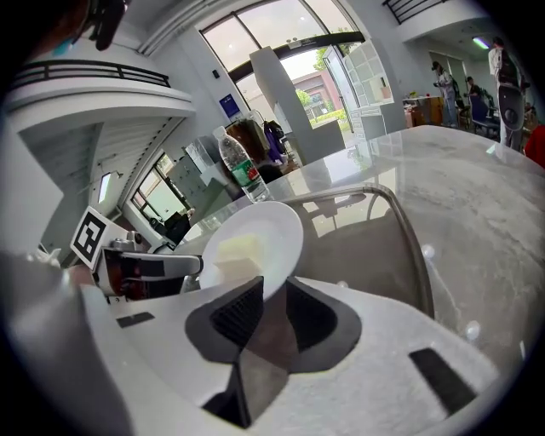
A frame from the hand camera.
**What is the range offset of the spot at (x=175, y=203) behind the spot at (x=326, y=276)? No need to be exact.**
approx. 12 ft

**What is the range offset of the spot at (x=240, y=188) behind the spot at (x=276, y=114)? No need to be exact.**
approx. 4 ft

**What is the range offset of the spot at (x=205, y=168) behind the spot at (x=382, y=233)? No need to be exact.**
approx. 8 ft

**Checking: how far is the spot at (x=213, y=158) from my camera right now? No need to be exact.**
approx. 8 ft

